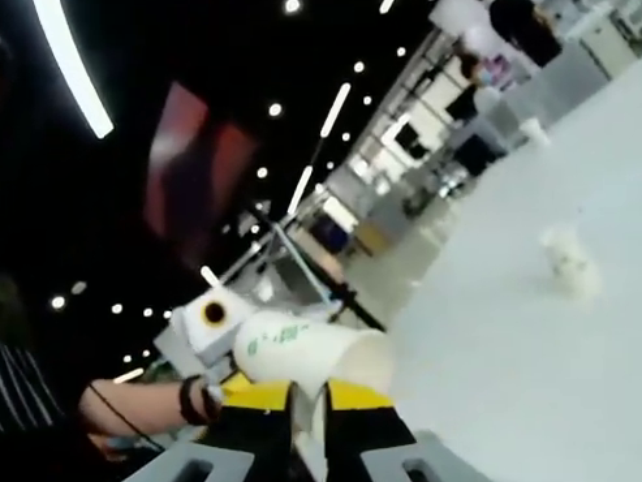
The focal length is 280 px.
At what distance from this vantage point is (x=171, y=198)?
2.619 ft

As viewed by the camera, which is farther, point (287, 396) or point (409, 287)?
point (409, 287)

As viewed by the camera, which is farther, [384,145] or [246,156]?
[384,145]

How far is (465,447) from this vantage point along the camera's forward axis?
0.702 ft

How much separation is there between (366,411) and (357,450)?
23 millimetres

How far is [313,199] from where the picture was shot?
620.2 centimetres

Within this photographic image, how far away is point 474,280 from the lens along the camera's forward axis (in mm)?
511

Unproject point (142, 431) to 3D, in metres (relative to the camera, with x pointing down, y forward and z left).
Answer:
(0.268, 0.260, 0.251)

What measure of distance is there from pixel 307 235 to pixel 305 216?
0.418m

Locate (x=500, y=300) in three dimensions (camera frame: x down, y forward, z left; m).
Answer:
(0.094, 0.387, -0.304)

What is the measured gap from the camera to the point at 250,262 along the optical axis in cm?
590.7

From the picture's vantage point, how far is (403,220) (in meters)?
5.234

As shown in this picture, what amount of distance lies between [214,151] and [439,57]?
5.688 metres

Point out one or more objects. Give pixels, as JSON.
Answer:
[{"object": "cup", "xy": [311, 349]}]

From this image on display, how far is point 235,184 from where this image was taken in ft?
2.111

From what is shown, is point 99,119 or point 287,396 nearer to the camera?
point 287,396

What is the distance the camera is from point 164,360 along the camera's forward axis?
4.939 metres

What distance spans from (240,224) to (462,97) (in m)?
4.979
